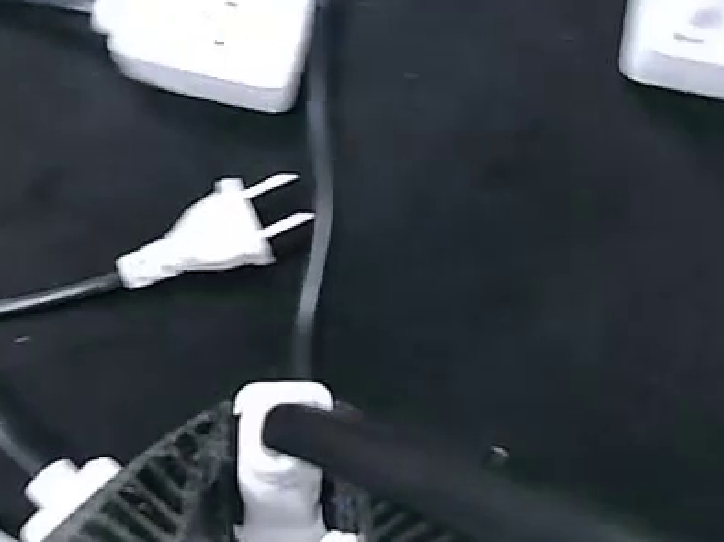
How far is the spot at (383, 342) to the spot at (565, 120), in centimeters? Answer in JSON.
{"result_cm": 8.5}
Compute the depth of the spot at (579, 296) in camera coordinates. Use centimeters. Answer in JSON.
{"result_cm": 23.9}
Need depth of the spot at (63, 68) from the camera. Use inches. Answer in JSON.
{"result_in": 9.7}
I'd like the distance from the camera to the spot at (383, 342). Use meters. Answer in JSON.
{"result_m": 0.233}
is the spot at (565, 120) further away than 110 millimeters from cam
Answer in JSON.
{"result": true}
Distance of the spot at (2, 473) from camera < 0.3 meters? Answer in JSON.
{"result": true}
